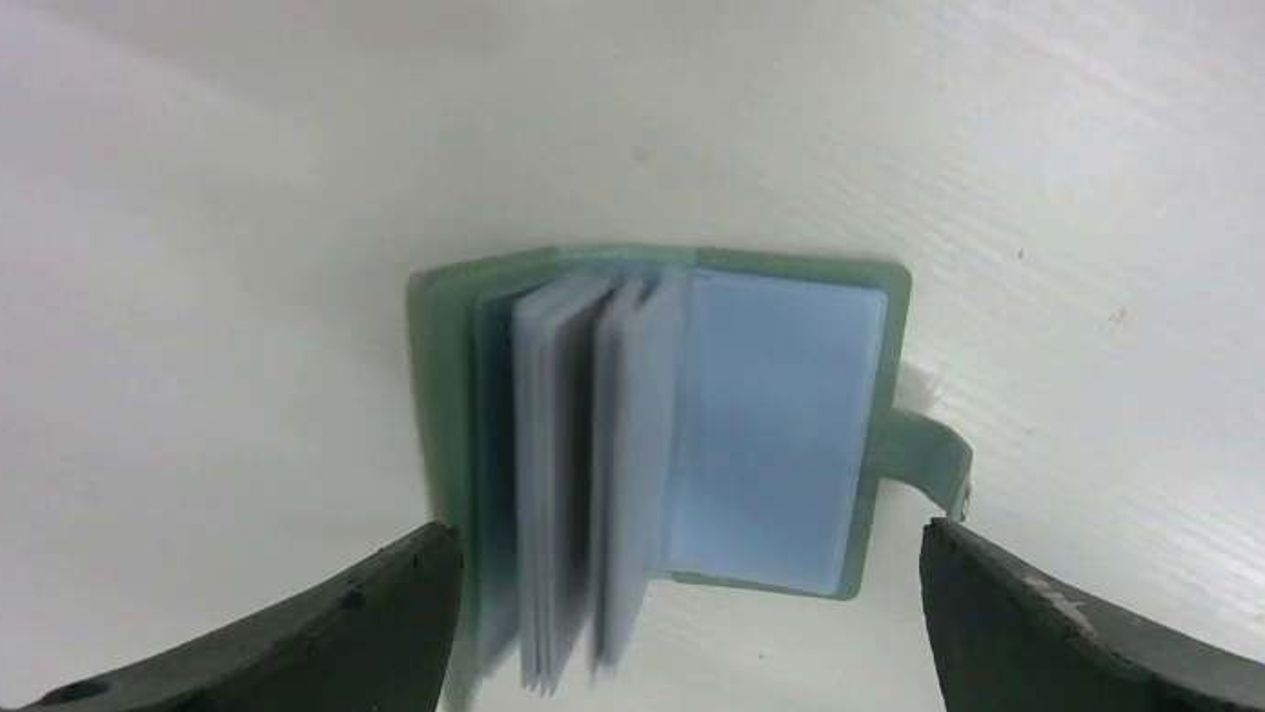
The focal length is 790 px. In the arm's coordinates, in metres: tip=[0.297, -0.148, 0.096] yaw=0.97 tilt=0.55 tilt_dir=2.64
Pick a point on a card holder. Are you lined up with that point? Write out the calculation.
Card holder: at (661, 423)
Where the gripper would land: (708, 410)
Gap right in the picture: about -0.012 m
Gap up in the picture: about 0.000 m
Picture right, in the arm's axes = (cos(yaw), sin(yaw)) = (cos(0.97), sin(0.97)) = (0.565, 0.825)
Picture up, in the arm's axes = (-sin(yaw), cos(yaw)) = (-0.825, 0.565)
Move = gap right * picture right + gap up * picture up = -0.012 * (0.565, 0.825) + 0.000 * (-0.825, 0.565) = (-0.007, -0.010) m
Goal = tip + move = (0.297, -0.148) + (-0.007, -0.010) = (0.290, -0.158) m
Length of the move = sqrt((-0.007)^2 + (-0.010)^2) = 0.012 m
Lined up (within 0.02 m)? 0.012 < 0.02, so yes
